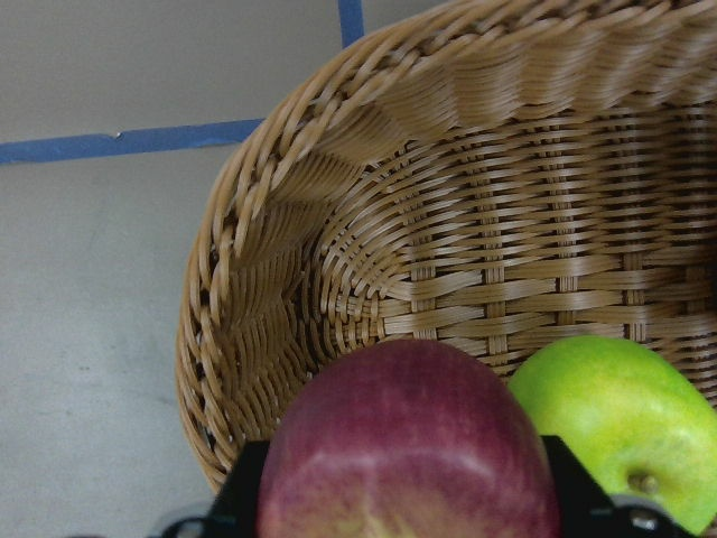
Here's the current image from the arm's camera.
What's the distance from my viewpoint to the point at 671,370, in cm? 20.3
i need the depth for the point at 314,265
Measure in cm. 24.0
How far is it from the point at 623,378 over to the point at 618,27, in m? 0.123
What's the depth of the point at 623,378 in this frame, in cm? 19.5
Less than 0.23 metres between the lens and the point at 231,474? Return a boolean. True
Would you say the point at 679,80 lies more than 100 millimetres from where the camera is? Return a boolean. True
